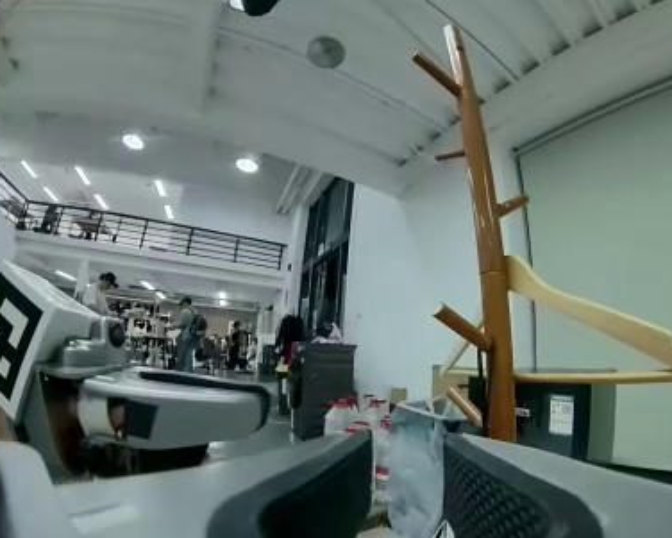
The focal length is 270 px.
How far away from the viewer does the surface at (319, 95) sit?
About 1.89m.
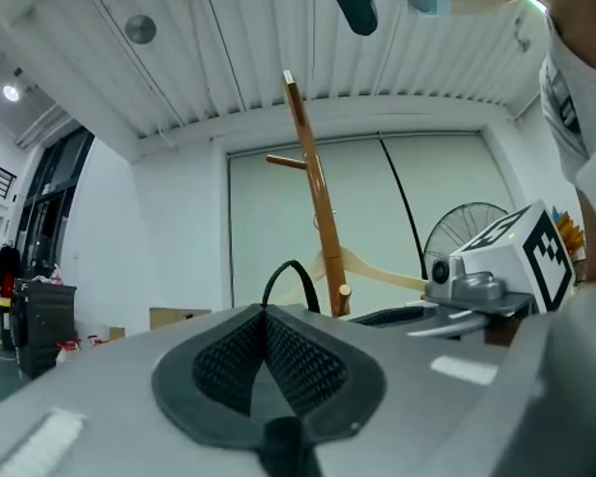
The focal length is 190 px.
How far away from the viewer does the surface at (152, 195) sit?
About 1.53m.
